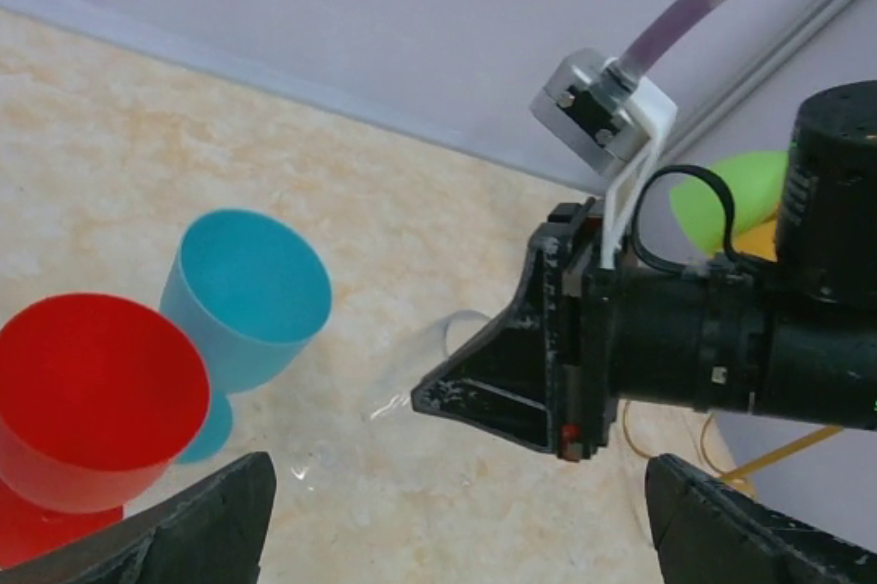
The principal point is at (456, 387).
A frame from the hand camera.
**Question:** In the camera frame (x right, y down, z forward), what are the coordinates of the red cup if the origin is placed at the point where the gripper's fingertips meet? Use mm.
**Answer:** (-173, -23, 152)

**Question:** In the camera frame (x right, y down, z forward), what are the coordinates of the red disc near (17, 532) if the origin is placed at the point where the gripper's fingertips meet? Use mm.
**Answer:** (-245, 62, 202)

